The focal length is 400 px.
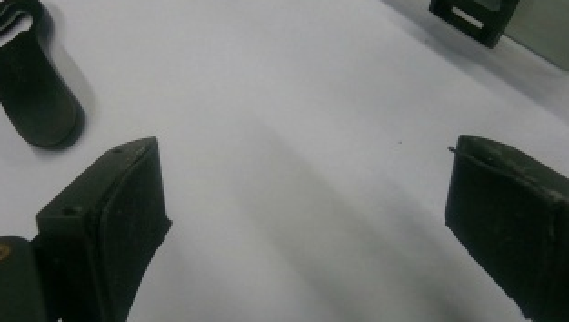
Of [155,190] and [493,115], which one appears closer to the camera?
[155,190]

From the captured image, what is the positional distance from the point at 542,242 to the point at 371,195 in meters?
0.061

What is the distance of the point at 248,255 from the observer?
128 mm

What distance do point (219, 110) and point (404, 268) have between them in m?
0.087

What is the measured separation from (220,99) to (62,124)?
0.207 ft

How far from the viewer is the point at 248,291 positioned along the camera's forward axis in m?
0.123

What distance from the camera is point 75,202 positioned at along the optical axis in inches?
2.66

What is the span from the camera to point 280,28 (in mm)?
162

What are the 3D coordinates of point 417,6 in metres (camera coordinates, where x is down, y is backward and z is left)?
(-0.060, -0.154, -0.051)

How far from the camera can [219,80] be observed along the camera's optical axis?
15.7 centimetres

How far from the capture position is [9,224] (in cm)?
14.8

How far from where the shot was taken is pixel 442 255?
0.387 feet

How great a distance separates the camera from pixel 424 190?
0.415 ft

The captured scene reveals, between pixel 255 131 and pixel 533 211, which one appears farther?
pixel 255 131

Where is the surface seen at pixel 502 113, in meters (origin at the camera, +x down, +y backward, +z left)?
(-0.016, -0.132, -0.072)

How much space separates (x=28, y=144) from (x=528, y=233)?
177 mm

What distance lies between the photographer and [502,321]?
109 mm

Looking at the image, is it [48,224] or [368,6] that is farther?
[368,6]

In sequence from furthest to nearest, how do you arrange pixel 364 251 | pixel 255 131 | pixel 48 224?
pixel 255 131, pixel 364 251, pixel 48 224

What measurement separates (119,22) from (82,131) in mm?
56

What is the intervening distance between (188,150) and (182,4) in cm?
7.3

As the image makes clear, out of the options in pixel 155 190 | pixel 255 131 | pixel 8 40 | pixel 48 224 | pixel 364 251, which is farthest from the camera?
pixel 8 40

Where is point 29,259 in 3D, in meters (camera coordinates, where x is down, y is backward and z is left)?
(0.016, -0.063, 0.042)
